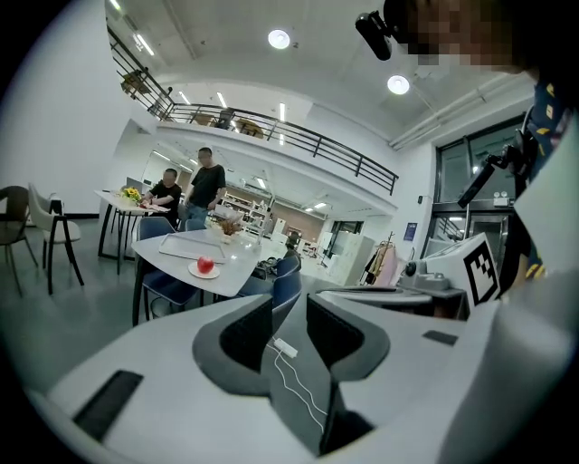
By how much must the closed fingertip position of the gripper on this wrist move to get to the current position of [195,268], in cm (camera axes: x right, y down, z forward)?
(-44.8, 13.3, 45.9)

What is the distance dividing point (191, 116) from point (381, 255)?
645.1cm

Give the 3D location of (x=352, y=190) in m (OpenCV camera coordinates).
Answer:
(1.613, -0.977, 3.195)

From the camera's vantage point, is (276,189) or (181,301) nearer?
(181,301)

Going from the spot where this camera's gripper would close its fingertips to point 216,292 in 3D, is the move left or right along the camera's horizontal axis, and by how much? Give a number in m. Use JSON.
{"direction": "left", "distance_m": 0.299}

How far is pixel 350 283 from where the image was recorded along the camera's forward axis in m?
3.78

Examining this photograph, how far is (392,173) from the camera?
11.020ft

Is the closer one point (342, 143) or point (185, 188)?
point (342, 143)

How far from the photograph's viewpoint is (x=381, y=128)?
3.13 m

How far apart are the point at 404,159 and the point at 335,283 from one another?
4.47m

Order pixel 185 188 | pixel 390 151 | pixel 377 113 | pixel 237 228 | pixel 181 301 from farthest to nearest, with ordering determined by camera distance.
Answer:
pixel 185 188, pixel 390 151, pixel 377 113, pixel 237 228, pixel 181 301

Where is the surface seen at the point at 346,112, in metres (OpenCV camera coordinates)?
(1.742, -3.466, 3.150)

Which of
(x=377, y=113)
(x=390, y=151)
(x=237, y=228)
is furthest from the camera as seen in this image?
(x=390, y=151)

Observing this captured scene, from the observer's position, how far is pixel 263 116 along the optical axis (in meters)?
3.06

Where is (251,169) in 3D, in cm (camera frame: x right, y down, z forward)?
(-127.8, -214.0, 452.4)

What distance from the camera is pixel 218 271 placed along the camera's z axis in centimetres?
63.8

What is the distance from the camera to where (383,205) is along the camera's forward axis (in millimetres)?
3271

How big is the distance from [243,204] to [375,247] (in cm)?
384.2

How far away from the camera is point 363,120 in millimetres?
3160

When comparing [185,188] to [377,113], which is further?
[185,188]

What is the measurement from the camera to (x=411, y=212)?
267.9 cm

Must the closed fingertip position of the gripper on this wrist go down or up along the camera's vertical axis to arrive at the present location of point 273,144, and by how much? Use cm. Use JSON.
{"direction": "up", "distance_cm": 206.8}

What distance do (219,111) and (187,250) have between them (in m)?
4.63

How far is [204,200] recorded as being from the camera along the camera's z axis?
1659 millimetres

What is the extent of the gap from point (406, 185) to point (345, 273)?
3145 millimetres

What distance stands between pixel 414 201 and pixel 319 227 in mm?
3745

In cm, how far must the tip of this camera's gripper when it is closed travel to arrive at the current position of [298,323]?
180.1
